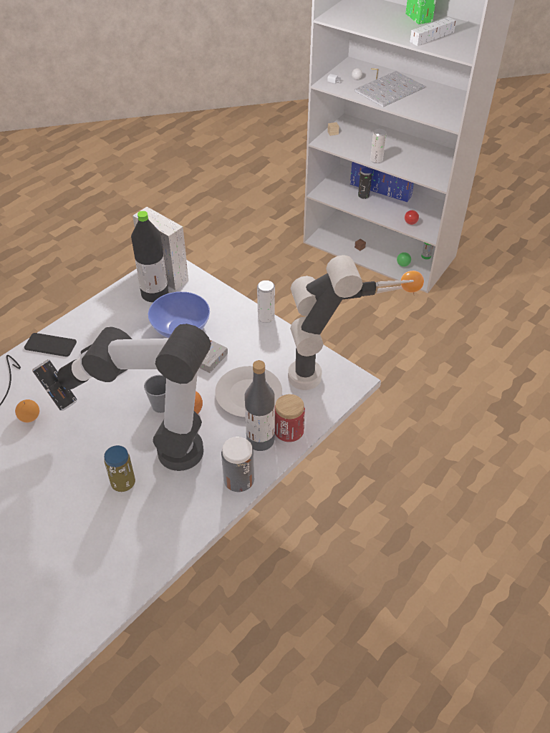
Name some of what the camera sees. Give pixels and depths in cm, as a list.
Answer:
- bottle [149, 259]: 227.9 cm
- cup [156, 392]: 212.0 cm

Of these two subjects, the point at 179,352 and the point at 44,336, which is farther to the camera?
the point at 44,336

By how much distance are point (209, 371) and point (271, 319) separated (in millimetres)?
276

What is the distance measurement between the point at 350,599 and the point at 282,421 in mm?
796

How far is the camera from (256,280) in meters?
3.474

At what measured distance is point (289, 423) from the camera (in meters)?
1.973

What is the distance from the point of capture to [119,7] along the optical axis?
3972 mm

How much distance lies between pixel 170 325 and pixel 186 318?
0.056 meters

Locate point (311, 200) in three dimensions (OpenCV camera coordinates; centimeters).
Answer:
(16.8, -77.0, 351.8)

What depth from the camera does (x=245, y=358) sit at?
2247mm

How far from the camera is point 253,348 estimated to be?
7.455 feet

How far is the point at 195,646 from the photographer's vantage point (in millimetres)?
2336

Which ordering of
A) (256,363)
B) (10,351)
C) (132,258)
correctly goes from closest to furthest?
(256,363), (10,351), (132,258)

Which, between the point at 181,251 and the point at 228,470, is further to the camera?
the point at 181,251

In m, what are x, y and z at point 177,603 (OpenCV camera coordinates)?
(-0.311, 0.762, 2.429)

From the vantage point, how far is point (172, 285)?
96.04 inches

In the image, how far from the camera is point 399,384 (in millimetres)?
3056

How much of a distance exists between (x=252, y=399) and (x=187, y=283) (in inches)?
28.49
